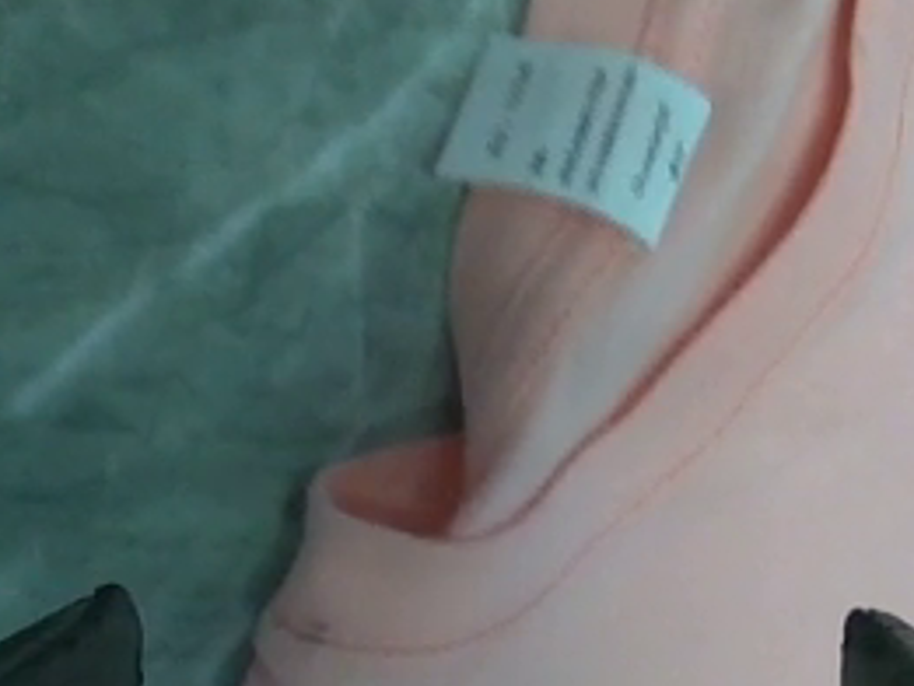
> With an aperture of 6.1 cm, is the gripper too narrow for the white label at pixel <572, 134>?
No.
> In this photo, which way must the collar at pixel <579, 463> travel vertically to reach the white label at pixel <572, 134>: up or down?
up
